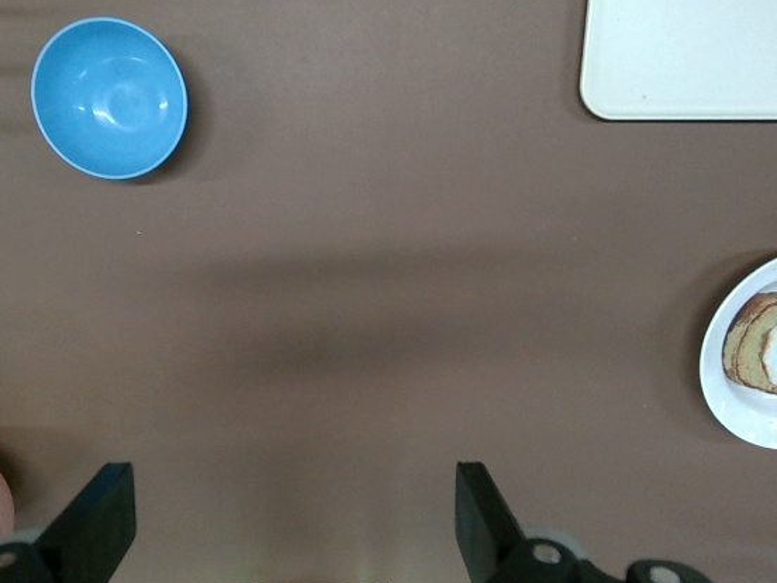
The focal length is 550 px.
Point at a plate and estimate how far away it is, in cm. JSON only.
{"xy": [746, 410], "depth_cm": 57.9}
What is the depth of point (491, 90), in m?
0.518
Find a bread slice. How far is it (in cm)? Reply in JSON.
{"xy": [746, 345], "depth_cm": 54.5}
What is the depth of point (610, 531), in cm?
63.0
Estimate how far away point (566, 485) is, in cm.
61.6
